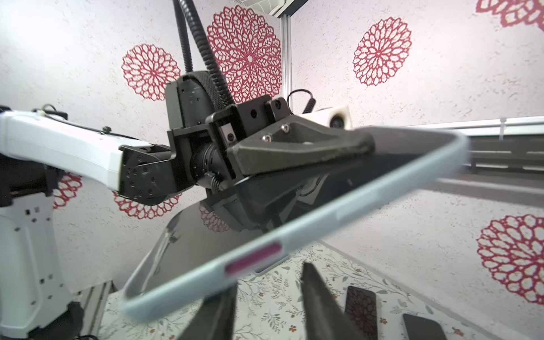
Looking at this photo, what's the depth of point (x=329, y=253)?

0.717 meters

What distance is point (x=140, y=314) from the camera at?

0.063 meters

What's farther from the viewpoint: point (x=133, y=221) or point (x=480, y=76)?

Point (x=133, y=221)

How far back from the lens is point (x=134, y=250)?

0.651 meters

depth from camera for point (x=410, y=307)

0.476 meters

